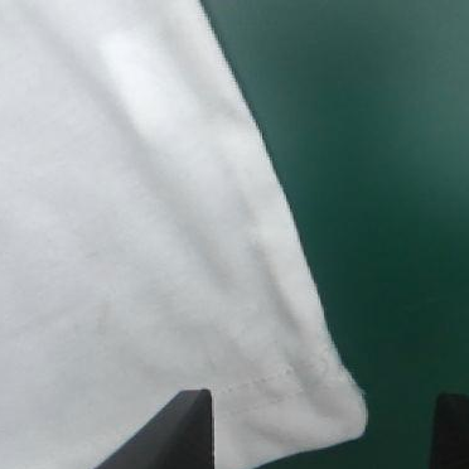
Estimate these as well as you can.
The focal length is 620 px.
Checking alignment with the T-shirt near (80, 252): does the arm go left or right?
Left.
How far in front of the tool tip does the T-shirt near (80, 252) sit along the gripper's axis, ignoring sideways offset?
1.4 in.
